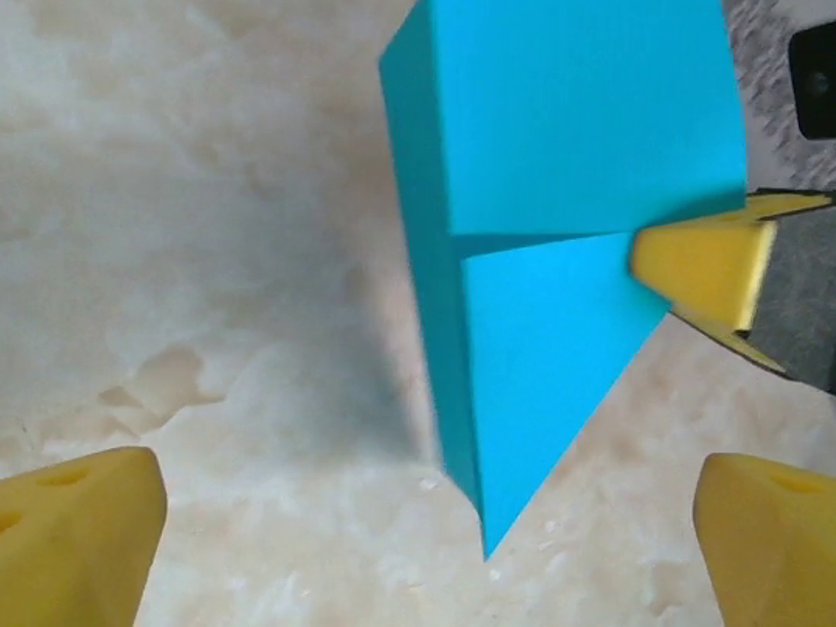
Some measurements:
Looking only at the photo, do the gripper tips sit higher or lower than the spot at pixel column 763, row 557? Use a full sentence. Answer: The gripper tips are higher in the photo.
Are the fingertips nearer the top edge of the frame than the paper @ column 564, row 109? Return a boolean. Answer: False.
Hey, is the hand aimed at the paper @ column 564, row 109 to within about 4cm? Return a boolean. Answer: false
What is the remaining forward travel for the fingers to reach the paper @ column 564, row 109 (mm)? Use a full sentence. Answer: The approach-axis offset between the TCP and the paper @ column 564, row 109 is 127mm.
